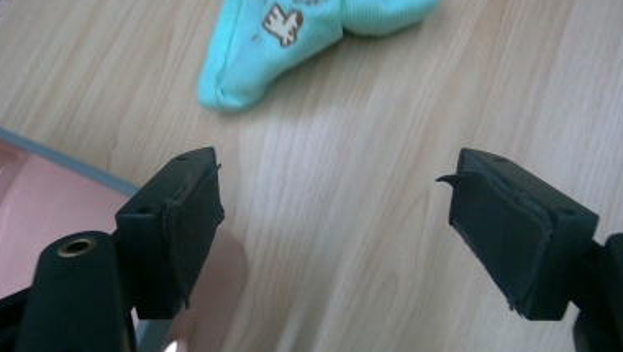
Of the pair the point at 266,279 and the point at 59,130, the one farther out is the point at 59,130.
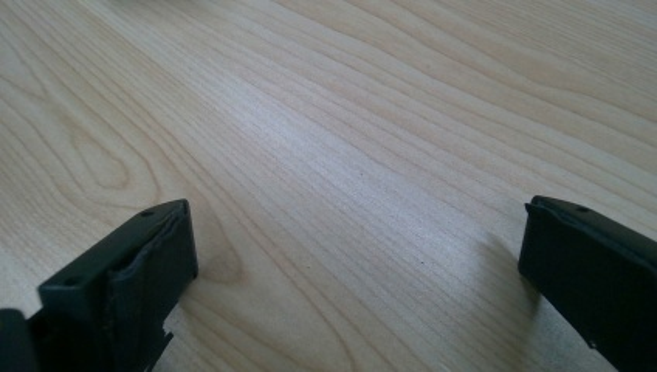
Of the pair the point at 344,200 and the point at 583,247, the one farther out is the point at 344,200.
